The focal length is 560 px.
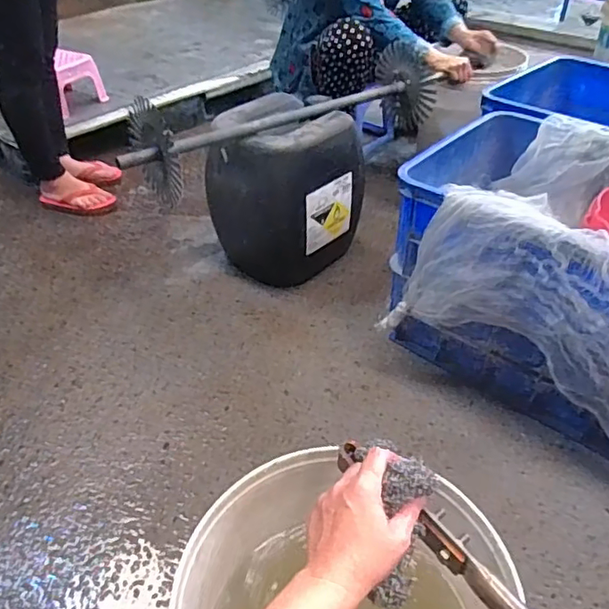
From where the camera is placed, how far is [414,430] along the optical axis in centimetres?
106.0

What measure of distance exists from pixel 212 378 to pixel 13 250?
861 millimetres

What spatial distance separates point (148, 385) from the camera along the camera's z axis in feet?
3.830

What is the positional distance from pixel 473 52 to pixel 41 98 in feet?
4.232

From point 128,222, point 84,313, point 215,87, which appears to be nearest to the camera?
point 84,313

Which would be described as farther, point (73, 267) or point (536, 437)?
point (73, 267)

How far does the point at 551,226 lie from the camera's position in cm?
88.0

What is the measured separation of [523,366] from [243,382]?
21.61 inches

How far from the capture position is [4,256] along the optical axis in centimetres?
161.0

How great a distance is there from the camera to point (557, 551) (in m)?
0.881

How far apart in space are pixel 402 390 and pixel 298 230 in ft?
1.447

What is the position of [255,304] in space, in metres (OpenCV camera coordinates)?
(-0.121, 0.001, 1.377)

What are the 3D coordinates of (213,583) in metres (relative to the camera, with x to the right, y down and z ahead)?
(-0.094, 0.286, 0.577)

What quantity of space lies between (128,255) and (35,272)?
250 millimetres

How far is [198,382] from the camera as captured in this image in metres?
1.176

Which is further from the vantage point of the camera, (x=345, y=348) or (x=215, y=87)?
(x=215, y=87)

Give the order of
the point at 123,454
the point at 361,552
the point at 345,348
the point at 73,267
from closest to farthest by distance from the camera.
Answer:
the point at 361,552 < the point at 123,454 < the point at 345,348 < the point at 73,267

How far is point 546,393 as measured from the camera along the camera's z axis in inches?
41.49

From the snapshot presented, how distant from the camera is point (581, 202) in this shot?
1155 millimetres

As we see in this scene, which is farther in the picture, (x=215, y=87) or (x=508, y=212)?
(x=215, y=87)

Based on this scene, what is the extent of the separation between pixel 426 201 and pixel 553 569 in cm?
63.7

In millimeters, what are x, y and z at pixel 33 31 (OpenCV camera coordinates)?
(-748, -753, 1552)

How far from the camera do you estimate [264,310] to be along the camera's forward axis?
136.0 centimetres
